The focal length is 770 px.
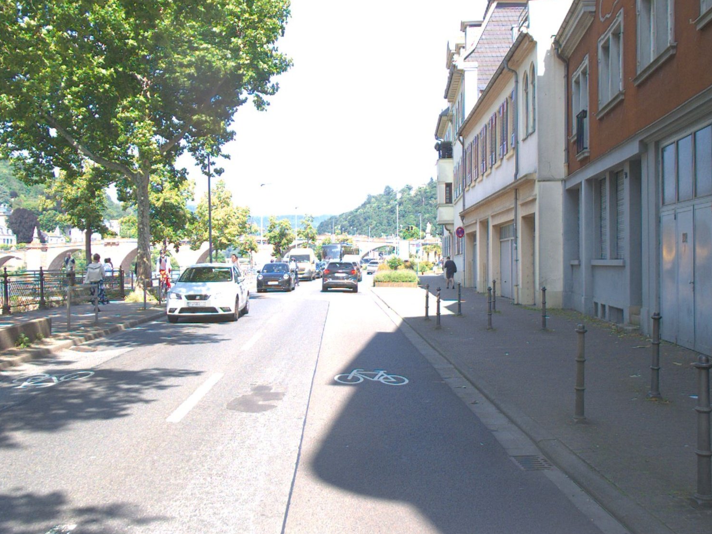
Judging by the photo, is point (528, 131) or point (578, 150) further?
point (528, 131)

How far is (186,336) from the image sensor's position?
15.5 m

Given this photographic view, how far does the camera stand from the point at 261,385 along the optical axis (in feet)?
31.0

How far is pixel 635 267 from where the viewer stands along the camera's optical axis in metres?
15.8

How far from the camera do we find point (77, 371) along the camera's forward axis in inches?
420

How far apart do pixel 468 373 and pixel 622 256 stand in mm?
7250

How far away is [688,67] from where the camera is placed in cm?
1187

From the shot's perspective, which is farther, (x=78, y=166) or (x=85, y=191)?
(x=85, y=191)

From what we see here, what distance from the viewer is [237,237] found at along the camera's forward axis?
7648 centimetres

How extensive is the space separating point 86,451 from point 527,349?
8029 millimetres

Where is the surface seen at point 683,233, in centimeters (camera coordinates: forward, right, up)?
(1272, 538, 53)

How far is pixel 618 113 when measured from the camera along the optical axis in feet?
53.9

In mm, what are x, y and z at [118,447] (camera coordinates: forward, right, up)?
(6286, -1937, -1395)

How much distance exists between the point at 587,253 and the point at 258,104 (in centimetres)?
1241

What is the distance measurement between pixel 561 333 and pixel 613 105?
5.33 m

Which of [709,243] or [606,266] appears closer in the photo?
[709,243]

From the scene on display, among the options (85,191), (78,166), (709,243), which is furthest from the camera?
(85,191)

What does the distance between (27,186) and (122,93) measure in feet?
23.1

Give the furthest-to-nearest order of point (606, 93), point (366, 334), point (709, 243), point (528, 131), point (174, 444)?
point (528, 131)
point (606, 93)
point (366, 334)
point (709, 243)
point (174, 444)

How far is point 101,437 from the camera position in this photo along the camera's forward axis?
669cm

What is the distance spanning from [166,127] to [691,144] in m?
19.0

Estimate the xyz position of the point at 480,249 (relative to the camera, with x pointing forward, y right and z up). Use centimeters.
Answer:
(3540, 568, 75)

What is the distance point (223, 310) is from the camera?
19.6 metres
